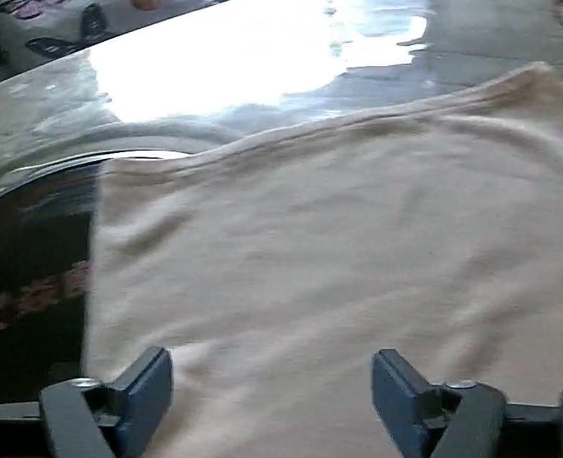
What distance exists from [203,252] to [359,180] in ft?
0.280

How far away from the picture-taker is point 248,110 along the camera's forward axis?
360 millimetres

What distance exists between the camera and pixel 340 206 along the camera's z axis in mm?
261

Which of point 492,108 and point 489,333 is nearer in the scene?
point 489,333

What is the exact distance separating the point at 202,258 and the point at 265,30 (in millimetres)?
291

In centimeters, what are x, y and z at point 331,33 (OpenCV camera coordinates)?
(4.3, -16.4, 44.5)

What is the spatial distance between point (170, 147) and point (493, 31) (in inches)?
10.99

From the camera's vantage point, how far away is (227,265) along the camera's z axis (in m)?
0.246

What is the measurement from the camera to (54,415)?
0.302ft

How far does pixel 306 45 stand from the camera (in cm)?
43.1

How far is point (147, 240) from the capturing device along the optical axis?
0.873 ft

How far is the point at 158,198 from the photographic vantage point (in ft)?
0.954

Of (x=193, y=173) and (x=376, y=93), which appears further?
(x=376, y=93)

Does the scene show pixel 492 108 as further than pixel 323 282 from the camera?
Yes

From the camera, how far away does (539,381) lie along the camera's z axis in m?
0.173

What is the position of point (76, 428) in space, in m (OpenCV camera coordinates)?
(-0.036, 0.035, 0.088)

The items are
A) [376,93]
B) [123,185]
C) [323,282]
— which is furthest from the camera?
[376,93]

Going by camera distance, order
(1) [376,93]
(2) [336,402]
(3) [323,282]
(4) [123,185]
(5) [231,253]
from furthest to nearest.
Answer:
(1) [376,93]
(4) [123,185]
(5) [231,253]
(3) [323,282]
(2) [336,402]

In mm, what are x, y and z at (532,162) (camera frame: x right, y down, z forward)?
(128, -33, 260)

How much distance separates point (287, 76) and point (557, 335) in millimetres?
272

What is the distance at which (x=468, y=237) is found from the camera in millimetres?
231

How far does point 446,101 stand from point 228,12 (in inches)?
11.69

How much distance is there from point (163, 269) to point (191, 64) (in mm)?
241
